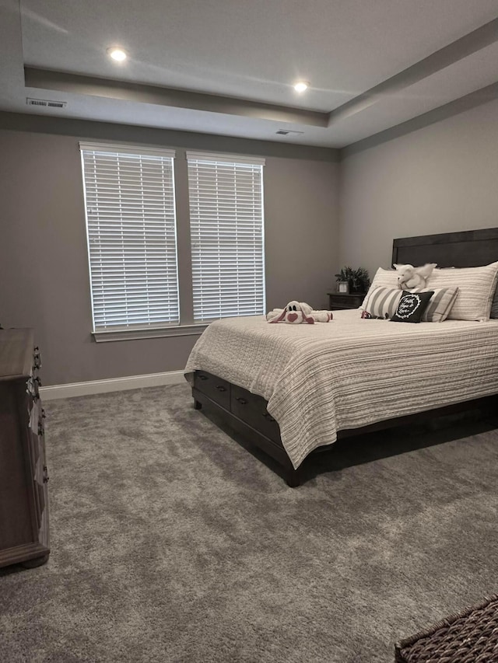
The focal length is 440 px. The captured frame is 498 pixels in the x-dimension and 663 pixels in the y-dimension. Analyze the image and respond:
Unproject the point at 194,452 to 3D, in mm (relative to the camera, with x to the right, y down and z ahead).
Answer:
(-358, 804, 2928)

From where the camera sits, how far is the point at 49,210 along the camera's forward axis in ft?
13.4

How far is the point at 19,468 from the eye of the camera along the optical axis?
174 cm

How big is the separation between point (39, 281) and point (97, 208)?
35.1 inches

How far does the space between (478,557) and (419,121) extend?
3.82 meters

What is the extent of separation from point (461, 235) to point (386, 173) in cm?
124

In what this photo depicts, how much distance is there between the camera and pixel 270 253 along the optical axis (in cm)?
512

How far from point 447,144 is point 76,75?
3158mm

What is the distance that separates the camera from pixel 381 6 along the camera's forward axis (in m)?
2.59

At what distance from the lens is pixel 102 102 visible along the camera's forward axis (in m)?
3.64

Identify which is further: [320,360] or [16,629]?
[320,360]

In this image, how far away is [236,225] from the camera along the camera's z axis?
4934 mm

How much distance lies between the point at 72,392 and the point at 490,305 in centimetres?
376

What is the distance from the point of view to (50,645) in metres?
1.42

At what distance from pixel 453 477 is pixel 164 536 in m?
1.63

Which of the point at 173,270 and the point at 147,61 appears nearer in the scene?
the point at 147,61

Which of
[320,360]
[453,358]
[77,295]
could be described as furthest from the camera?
[77,295]

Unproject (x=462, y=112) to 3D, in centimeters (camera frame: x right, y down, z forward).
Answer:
(182, -187, 376)

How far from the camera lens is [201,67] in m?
3.31

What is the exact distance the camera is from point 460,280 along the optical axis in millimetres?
3475

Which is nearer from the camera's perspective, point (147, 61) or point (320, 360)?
point (320, 360)

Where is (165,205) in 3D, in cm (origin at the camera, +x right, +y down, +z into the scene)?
(-86, -130, 457)

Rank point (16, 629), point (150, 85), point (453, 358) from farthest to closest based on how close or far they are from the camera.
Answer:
point (150, 85) > point (453, 358) > point (16, 629)
